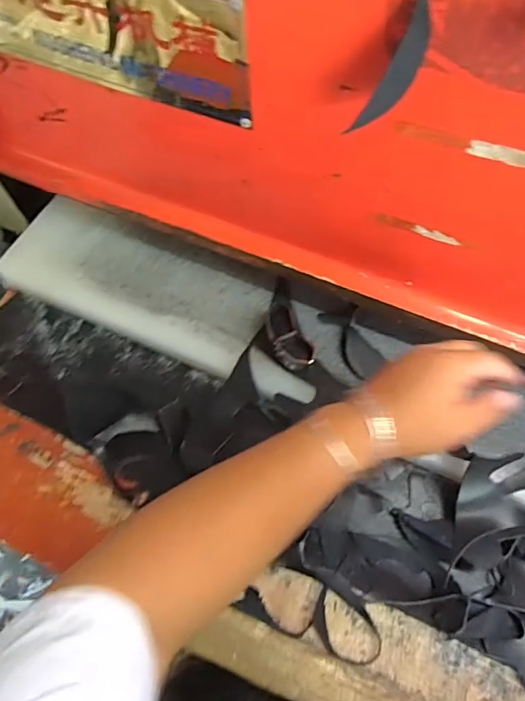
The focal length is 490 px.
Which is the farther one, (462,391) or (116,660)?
(462,391)

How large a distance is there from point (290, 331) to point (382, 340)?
0.348 feet

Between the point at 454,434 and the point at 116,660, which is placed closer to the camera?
the point at 116,660

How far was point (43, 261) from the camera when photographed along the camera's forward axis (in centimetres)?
60.3

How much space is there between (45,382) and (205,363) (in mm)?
183

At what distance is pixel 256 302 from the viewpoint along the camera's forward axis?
57.0cm

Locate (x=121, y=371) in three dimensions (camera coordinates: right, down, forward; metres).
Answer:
(-0.162, 0.023, 0.577)

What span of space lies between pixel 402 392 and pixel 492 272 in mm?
164

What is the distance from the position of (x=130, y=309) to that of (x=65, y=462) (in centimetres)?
17.9

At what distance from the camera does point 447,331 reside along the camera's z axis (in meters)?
0.482

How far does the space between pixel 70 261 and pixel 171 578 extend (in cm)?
42.3

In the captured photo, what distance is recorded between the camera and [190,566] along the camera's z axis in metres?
0.316

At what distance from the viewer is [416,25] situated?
27.1cm

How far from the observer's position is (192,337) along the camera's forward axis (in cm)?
55.2

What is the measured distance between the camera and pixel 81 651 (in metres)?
0.250

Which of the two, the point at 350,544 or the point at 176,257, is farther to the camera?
the point at 176,257

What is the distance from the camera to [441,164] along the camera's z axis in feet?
1.163

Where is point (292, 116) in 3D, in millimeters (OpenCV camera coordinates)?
(24, -184, 377)

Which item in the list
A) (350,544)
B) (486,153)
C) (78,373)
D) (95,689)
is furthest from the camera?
(78,373)

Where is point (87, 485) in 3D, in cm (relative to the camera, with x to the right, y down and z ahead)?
(-17.6, 13.6, 50.7)

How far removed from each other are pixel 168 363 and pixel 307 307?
17.8 cm

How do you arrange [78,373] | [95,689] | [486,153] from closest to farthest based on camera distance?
[95,689]
[486,153]
[78,373]

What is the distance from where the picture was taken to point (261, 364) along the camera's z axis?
535 millimetres
